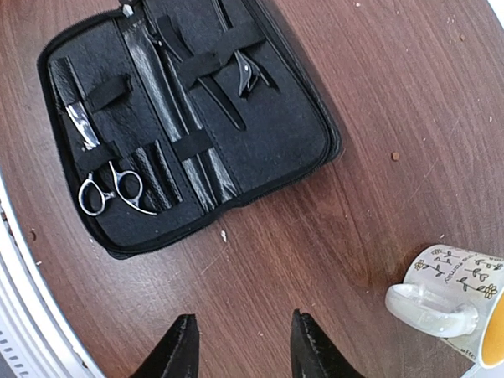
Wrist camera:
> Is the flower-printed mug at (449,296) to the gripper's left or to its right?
right
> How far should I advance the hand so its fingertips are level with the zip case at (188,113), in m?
That'd be 0.161 m.
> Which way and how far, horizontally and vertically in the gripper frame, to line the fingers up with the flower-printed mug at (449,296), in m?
Move 0.166 m to the right and 0.071 m down.
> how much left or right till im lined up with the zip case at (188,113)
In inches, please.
I'd say 1.7 in to the left.
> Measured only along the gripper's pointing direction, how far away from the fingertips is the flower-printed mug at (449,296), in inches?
It's 2.2 in.
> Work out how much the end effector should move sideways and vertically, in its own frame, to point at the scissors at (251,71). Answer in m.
The in-plane displacement from the gripper axis to the scissors at (251,71) amounts to 0.006 m to the right and 0.077 m up.
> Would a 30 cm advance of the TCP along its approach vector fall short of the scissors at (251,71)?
No
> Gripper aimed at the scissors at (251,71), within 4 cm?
No
